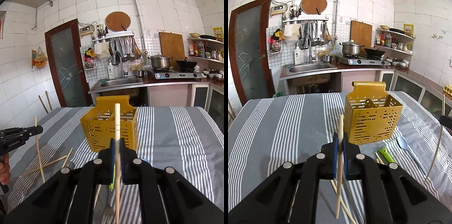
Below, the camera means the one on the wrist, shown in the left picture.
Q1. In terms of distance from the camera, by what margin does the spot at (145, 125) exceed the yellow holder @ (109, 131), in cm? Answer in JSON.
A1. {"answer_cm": 14.4}

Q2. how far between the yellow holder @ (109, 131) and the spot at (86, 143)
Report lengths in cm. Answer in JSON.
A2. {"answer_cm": 16.0}

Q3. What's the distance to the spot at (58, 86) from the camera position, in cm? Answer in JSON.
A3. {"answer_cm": 166.2}

